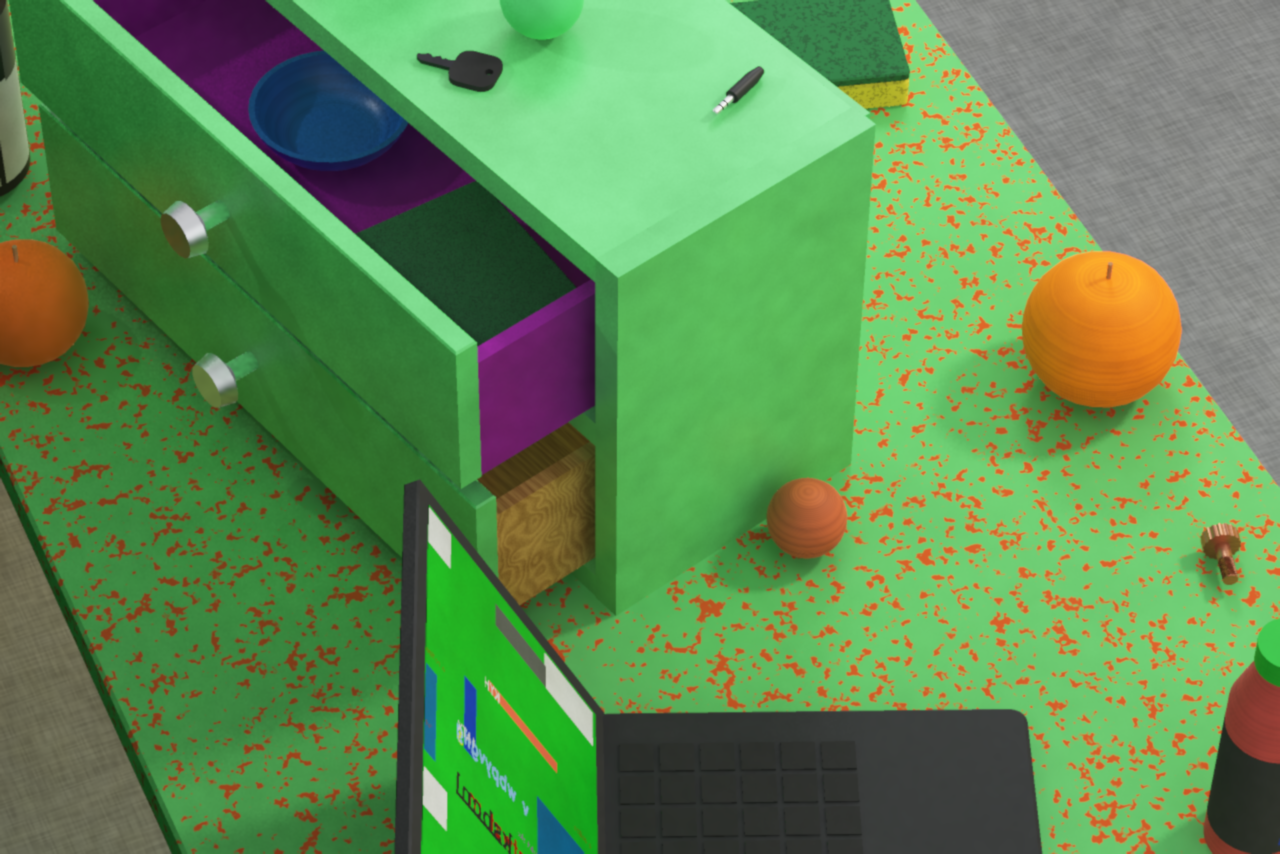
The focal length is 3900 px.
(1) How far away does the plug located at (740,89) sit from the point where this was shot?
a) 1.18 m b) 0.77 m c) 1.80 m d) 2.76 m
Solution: c
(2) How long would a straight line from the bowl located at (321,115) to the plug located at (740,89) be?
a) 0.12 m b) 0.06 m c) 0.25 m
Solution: c
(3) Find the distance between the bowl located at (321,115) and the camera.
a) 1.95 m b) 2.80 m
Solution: a
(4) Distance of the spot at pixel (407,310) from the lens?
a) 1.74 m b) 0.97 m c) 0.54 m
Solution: a
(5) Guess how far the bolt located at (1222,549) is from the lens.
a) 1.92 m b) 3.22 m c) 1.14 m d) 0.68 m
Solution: a
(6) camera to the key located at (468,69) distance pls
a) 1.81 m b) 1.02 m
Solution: a
